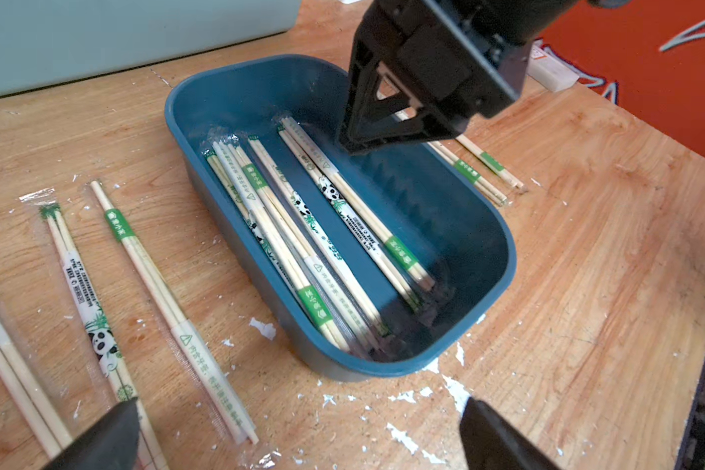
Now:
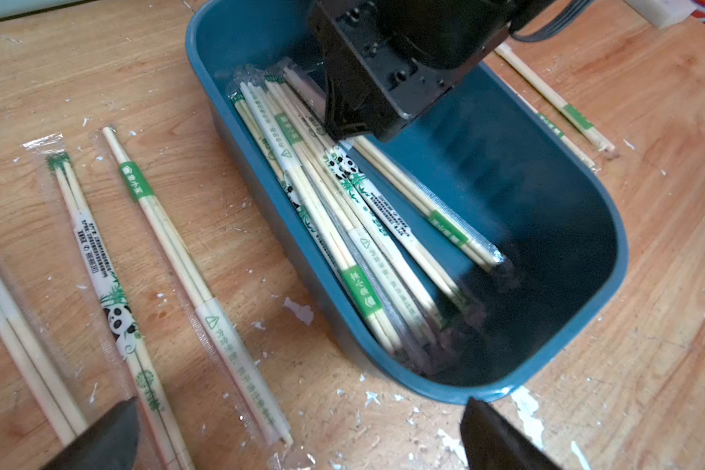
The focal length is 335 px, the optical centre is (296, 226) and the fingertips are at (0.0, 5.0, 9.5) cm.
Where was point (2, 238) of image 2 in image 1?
out of view
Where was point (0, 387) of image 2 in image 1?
out of view
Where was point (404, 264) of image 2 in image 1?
[353, 282]
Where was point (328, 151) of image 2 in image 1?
[288, 195]
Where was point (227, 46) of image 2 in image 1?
[201, 112]
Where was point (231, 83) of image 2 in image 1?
[204, 142]
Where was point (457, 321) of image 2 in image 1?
[397, 329]
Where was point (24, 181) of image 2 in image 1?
[18, 228]
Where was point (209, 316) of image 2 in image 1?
[183, 335]
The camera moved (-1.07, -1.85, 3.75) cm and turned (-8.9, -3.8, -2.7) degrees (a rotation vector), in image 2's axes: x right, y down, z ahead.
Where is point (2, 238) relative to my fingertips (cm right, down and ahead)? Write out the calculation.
Same point in image 1: out of view, so can't triangulate
Depth by eye ≈ 18.6 cm
Right of the camera = (x - centre x) × depth / focal length = (2 - 296) × 18.6 / 335 = -16.3 cm
Down from the camera = (y - centre y) × depth / focal length = (238 - 226) × 18.6 / 335 = 0.7 cm
Offset = (right, down, depth) - fingertips = (-16.3, 0.7, 18.6) - (0.0, 5.0, 9.5) = (-16.3, -4.3, 9.1) cm
Would closing now pinch that exact spot? no
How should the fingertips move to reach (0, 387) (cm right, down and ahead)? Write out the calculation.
Same point in image 1: out of view, so can't triangulate
Depth by eye ≈ 15.7 cm
Right of the camera ≈ -13.9 cm
Down from the camera ≈ 7.1 cm
Offset = (right, down, depth) - fingertips = (-13.9, 7.1, 15.7) - (0.0, 5.0, 9.5) = (-13.9, 2.1, 6.2) cm
Would closing now pinch that exact spot? no
